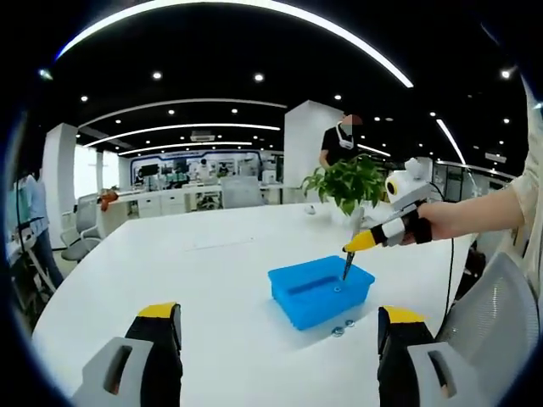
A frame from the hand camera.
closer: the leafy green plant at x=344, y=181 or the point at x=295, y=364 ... point at x=295, y=364
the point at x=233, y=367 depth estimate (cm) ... 16.7
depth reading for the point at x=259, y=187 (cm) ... 195.3
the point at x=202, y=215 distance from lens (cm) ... 93.1
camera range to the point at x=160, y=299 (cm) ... 27.3
